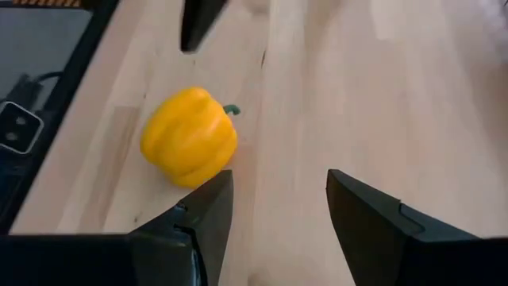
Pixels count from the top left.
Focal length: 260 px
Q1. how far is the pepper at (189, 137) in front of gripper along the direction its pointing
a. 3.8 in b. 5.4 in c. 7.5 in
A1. a

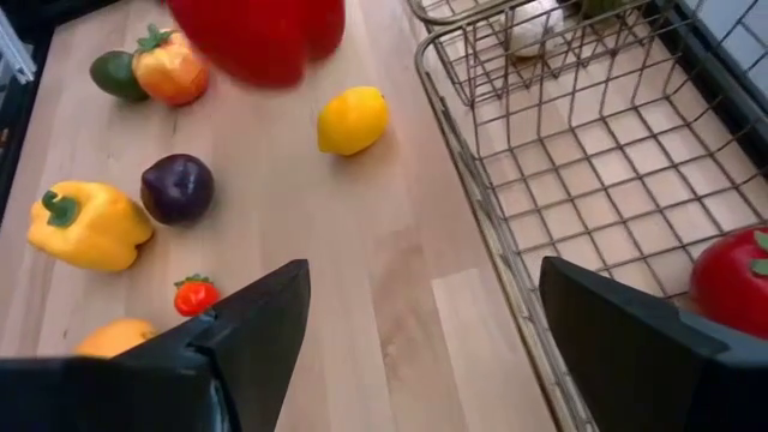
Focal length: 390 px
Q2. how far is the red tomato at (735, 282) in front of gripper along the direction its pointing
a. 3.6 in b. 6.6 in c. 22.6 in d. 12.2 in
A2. a

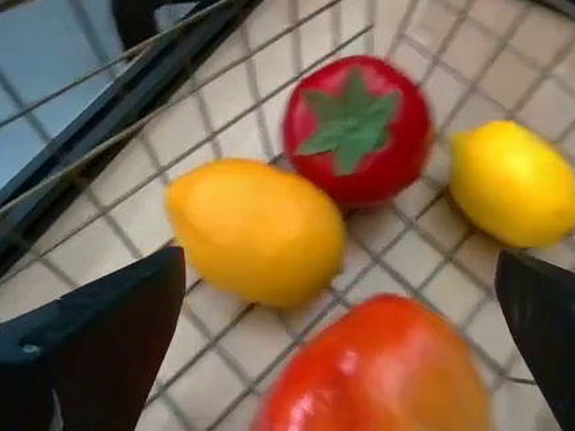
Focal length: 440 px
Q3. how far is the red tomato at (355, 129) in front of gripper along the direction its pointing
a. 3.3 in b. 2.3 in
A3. a

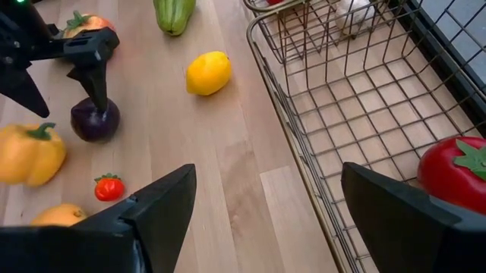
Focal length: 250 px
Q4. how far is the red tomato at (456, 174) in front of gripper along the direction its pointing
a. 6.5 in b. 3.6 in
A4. b

